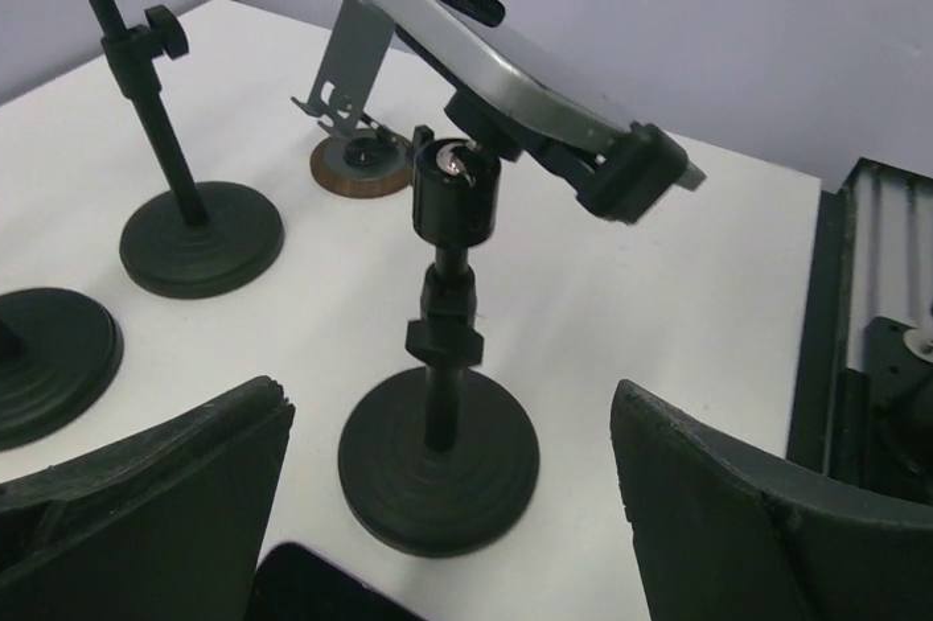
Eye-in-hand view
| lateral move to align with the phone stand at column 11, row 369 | 26.1 cm left |
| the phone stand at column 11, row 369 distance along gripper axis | 10.3 cm |
